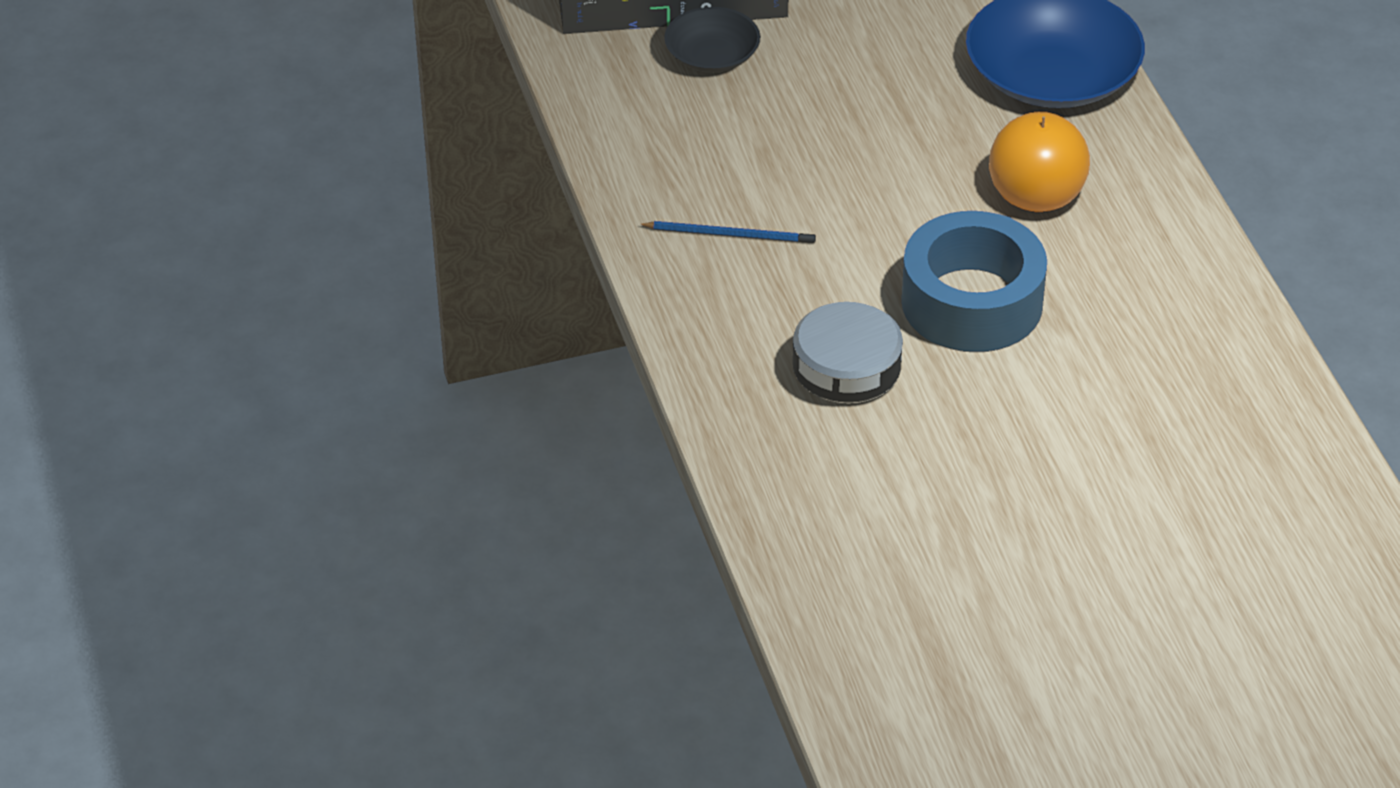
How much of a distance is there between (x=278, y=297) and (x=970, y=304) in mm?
1403

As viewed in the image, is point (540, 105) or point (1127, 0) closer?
point (540, 105)

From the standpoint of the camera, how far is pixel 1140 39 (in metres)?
2.765

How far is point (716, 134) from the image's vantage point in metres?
2.734

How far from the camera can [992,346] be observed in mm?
2548

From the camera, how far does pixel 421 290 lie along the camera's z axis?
374.4cm

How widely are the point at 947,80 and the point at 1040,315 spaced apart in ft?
0.985

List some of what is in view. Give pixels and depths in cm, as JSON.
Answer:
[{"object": "pencil", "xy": [731, 231], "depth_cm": 264.0}]

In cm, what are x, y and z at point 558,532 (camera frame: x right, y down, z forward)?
(-15.2, 14.8, 348.1)

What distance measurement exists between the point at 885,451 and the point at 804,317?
132mm

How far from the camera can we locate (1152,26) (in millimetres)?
4075

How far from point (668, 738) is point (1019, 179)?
89.4cm

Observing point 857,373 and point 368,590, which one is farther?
point 368,590

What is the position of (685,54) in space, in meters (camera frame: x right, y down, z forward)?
(-0.013, -0.293, 2.800)

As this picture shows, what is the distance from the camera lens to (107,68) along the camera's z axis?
4025 mm

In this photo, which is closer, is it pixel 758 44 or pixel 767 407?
pixel 767 407

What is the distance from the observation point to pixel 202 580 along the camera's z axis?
135.25 inches

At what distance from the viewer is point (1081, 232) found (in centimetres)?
264.7
